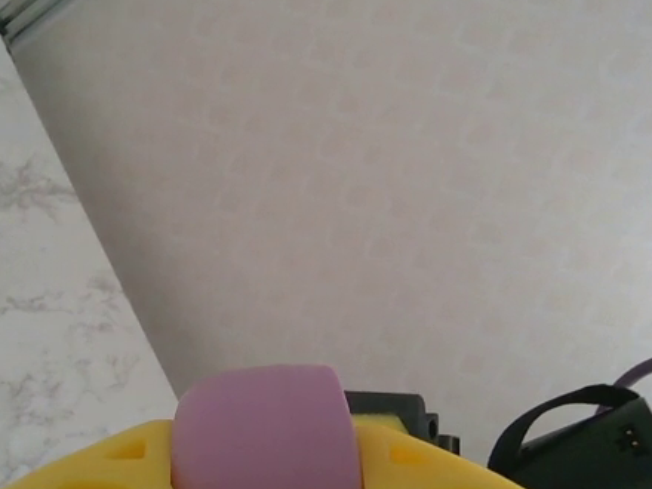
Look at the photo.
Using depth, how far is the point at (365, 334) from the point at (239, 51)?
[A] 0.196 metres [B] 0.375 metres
B
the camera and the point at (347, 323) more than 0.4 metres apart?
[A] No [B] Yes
B
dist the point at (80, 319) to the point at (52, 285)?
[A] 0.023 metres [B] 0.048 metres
B
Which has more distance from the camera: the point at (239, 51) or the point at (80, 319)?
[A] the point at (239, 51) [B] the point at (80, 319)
A
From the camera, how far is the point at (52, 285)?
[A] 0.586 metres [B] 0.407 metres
A
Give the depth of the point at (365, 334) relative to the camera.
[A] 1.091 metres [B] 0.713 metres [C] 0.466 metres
B
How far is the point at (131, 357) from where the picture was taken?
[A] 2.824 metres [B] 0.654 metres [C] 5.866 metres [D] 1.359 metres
B
